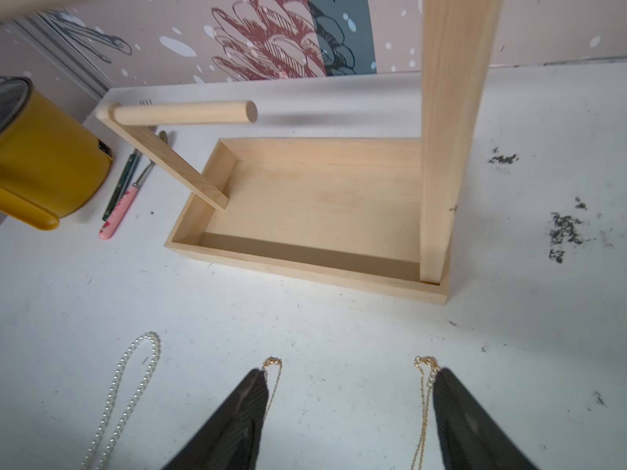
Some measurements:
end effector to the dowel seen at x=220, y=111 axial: 142 millimetres
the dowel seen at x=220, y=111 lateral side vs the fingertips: Left
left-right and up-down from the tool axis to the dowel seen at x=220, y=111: 95 millimetres to the left, 76 millimetres up
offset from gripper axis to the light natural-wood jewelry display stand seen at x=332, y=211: 22 millimetres to the left, 29 millimetres down
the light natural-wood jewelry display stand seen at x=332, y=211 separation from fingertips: 225 millimetres
